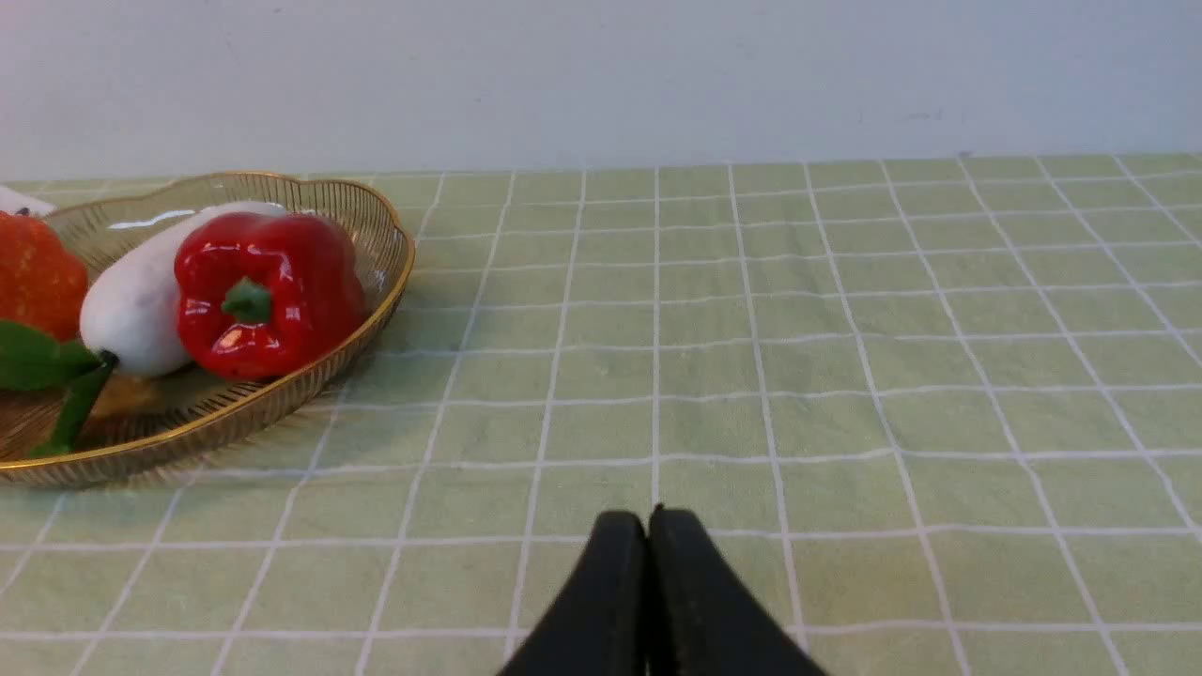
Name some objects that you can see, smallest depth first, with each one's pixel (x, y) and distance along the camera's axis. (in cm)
red bell pepper: [263, 298]; 35.3 cm
white eggplant: [129, 313]; 36.5 cm
orange-red vegetable: [43, 286]; 39.2 cm

